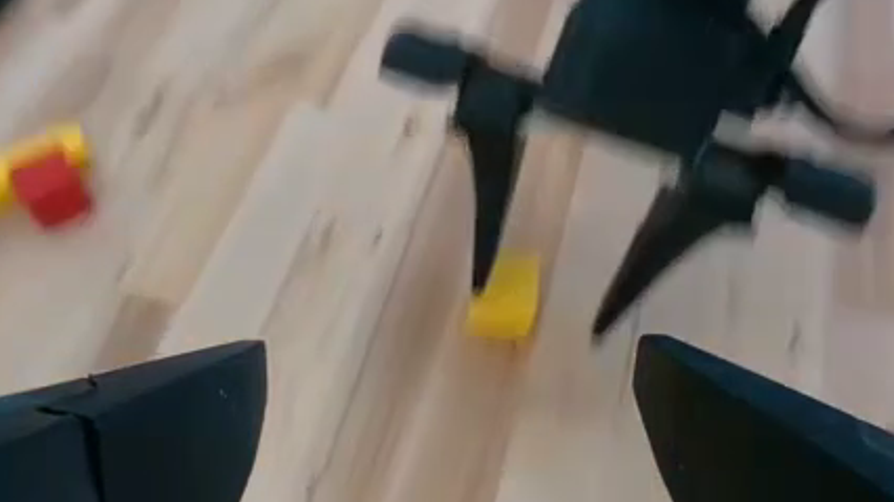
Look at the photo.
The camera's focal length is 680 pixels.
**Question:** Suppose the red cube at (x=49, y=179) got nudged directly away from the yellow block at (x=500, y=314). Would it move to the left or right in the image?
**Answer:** Left

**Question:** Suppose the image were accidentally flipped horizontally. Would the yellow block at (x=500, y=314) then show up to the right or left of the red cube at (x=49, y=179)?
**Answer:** Left

